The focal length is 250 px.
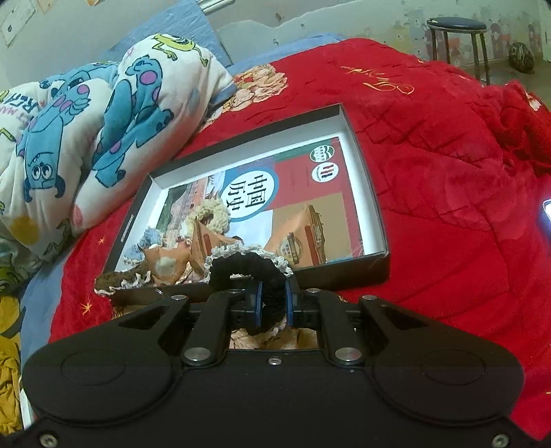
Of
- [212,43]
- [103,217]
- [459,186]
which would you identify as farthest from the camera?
[212,43]

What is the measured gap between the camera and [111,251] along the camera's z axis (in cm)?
29.5

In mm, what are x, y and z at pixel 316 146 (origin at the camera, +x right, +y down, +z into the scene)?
(52, -86, 302)

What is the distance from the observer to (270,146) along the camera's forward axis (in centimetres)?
33.4

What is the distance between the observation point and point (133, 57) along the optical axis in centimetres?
41.9

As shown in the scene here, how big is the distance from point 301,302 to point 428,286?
11.6 cm

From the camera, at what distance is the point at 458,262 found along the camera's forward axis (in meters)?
0.152

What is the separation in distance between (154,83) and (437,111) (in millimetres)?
456

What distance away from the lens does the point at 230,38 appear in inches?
36.94

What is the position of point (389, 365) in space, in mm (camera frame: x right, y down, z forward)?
(27, 35, 49)

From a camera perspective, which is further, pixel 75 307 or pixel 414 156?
pixel 75 307

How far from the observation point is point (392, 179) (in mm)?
231

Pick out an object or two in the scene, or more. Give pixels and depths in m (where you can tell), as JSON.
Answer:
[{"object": "black crocheted scrunchie", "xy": [241, 272]}, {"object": "box", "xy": [375, 207], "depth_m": 0.183}]

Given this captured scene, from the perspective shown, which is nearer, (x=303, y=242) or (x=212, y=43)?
(x=303, y=242)

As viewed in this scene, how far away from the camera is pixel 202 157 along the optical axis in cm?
36.2

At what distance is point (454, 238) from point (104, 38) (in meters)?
1.414

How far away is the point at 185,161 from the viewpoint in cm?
36.9

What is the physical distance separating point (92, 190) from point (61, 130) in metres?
0.147
